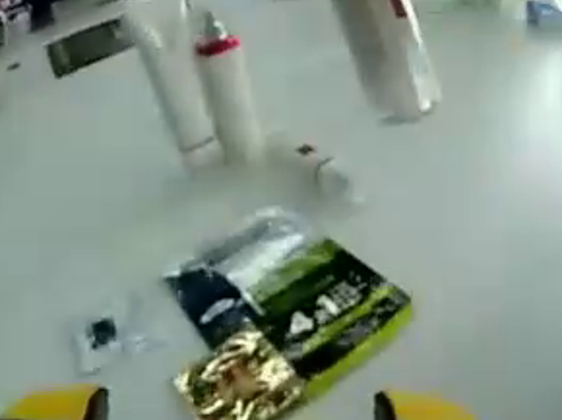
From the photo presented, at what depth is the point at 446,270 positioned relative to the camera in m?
0.31

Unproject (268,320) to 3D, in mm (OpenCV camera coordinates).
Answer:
(-8, 76, 277)

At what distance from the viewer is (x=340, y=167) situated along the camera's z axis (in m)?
0.46

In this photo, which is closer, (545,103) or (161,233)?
(161,233)

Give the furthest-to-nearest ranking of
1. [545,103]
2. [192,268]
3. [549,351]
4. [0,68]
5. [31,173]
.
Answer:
1. [0,68]
2. [545,103]
3. [31,173]
4. [192,268]
5. [549,351]

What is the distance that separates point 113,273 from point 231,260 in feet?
0.36

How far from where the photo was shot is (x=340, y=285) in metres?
0.29

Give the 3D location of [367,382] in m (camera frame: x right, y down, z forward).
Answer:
(0.056, 0.109, 0.241)

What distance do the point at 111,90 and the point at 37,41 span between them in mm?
1910

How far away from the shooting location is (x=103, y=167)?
0.51 meters

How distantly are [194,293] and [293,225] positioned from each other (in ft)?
0.37

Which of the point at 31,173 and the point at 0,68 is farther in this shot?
the point at 0,68

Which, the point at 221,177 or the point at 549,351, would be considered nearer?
the point at 549,351

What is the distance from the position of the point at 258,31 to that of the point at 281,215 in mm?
923

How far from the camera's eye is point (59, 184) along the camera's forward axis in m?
0.49

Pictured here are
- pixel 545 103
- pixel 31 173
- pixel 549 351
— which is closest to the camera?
pixel 549 351

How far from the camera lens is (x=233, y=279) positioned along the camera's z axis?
1.052ft

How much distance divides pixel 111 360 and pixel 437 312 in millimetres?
239

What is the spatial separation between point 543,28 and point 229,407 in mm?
1196

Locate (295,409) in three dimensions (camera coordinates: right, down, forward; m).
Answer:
(0.011, 0.121, 0.230)

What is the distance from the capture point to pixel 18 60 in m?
1.84

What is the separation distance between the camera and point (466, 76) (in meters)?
0.70

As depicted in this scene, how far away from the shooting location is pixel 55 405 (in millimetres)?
82
